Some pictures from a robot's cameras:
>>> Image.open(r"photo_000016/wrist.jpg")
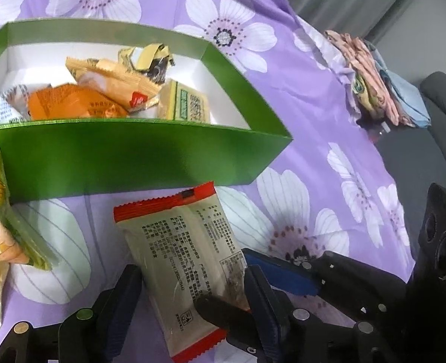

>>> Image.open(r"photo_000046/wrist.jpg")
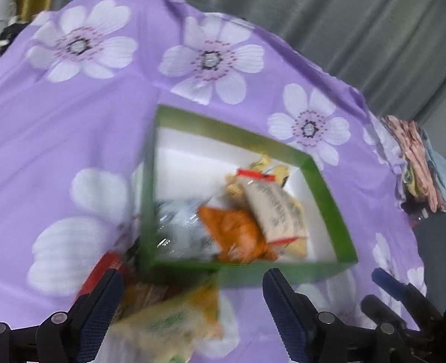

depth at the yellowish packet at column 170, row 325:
0.135 m
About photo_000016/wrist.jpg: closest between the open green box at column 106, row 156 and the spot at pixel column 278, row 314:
the spot at pixel column 278, row 314
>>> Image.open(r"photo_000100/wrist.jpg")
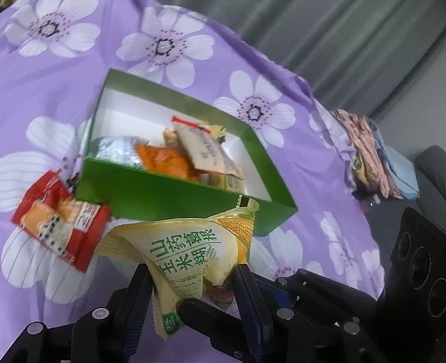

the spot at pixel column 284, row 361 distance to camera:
0.052 m
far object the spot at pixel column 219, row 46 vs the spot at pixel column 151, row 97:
the spot at pixel column 219, row 46
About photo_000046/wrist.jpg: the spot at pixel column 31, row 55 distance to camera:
0.249 m
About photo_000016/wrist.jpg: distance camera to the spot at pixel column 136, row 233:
0.112 m
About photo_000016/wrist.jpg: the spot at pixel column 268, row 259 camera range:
0.141 m
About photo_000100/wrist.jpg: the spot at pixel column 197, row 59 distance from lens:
0.510 m
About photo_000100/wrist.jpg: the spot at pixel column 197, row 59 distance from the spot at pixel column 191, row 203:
0.433 m
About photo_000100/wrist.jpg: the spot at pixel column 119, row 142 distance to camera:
0.208 m
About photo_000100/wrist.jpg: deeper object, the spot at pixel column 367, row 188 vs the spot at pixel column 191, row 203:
the spot at pixel column 367, row 188
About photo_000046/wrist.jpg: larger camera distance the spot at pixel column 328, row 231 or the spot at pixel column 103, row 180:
the spot at pixel column 328, row 231
